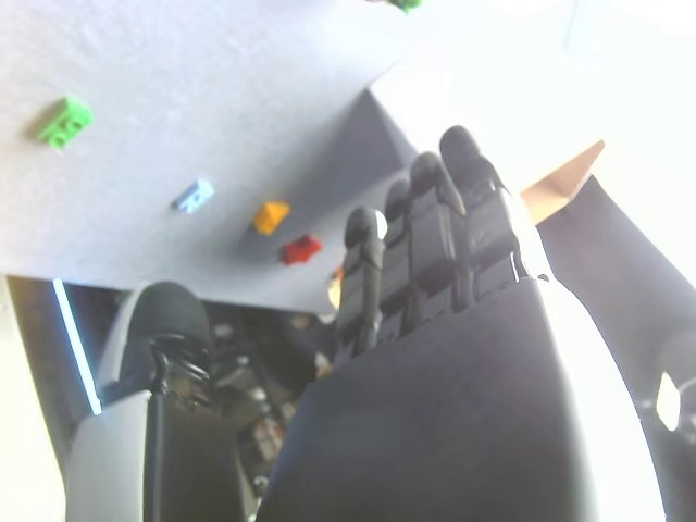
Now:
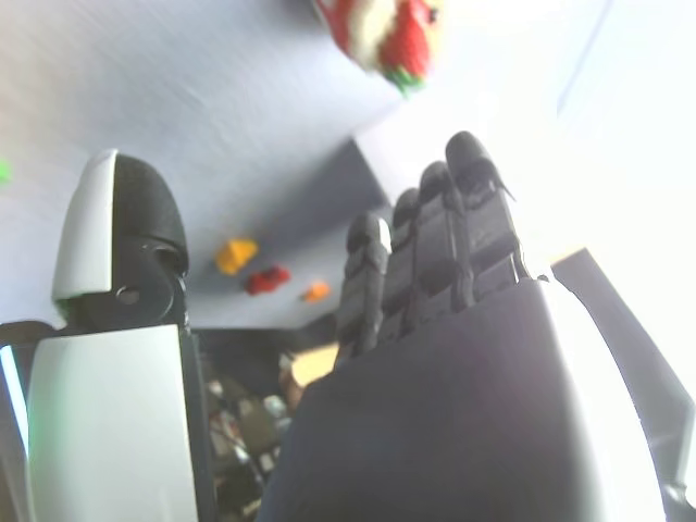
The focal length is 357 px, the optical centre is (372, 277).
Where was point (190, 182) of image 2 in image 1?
[231, 134]
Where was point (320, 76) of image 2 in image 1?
[335, 24]
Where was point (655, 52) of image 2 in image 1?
out of view
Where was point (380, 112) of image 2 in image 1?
[390, 62]
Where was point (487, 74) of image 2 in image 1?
[486, 16]
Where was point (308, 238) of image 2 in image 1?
[335, 203]
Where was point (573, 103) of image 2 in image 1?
[578, 51]
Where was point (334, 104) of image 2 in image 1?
[349, 53]
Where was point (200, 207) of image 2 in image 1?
[239, 161]
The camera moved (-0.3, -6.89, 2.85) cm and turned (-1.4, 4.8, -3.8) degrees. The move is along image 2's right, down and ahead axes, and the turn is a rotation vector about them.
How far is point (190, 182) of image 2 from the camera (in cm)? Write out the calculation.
Match in image 1: (231, 134)
Lens distortion: small
Corrected for the turn = (231, 134) rotated by (1.4, -4.8, 3.8) degrees = (204, 108)
Parallax in y = 108 - 182 = -74 px
Pixels from centre = 108 - 277 = -169 px
Depth = (focal length · move down - pixels from centre · move ahead) / parallax = (357 · (-6.89) - (-169) · 2.85) / (-74) = (-2459.73 - (-481.65)) / (-74) = -1978.08 / (-74) = 26.7 cm
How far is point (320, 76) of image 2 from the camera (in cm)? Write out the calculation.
Match in image 1: (335, 24)
Lens distortion: small
Corrected for the turn = (335, 24) rotated by (1.4, -4.8, 3.8) degrees = (321, 5)
Parallax in y = 5 - 76 = -71 px
Pixels from centre = 5 - 277 = -272 px
Depth = (focal length · move down - pixels from centre · move ahead) / parallax = (357 · (-6.89) - (-272) · 2.85) / (-71) = (-2459.73 - (-775.2)) / (-71) = -1684.53 / (-71) = 23.7 cm
